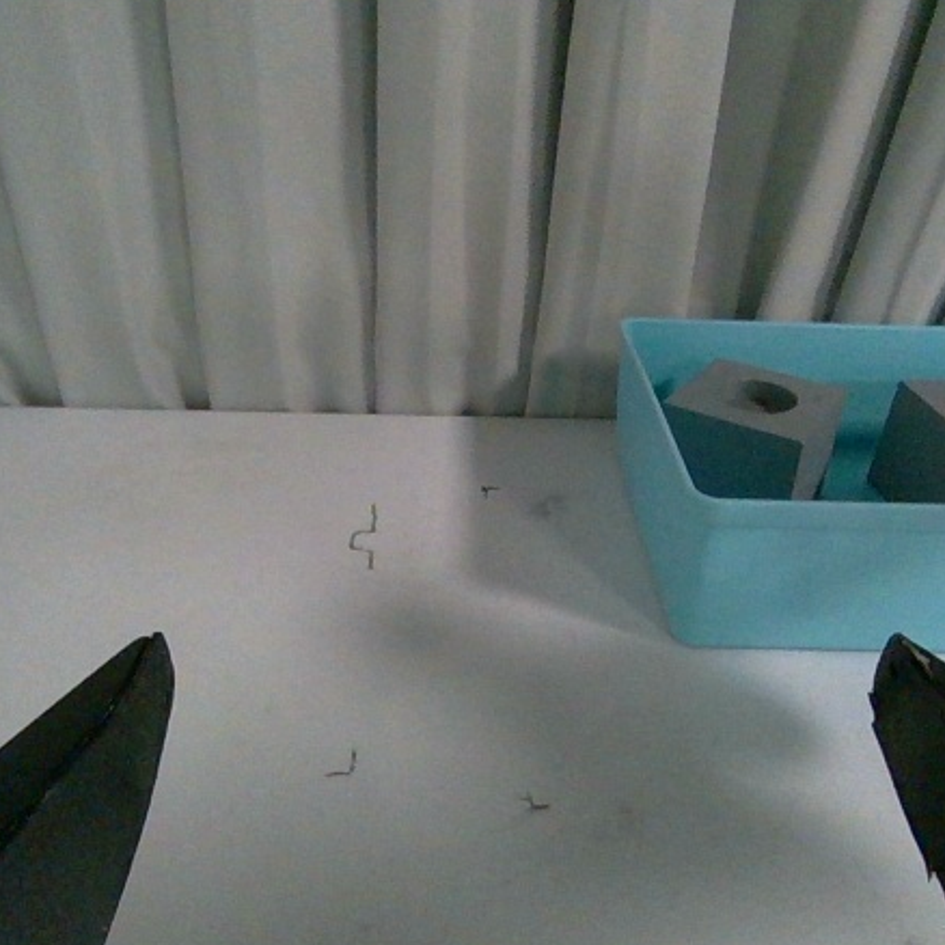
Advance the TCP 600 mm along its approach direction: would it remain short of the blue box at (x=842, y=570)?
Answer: no
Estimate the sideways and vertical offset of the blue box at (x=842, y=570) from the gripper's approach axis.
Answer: right: 203 mm, down: 196 mm
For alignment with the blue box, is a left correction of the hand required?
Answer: no
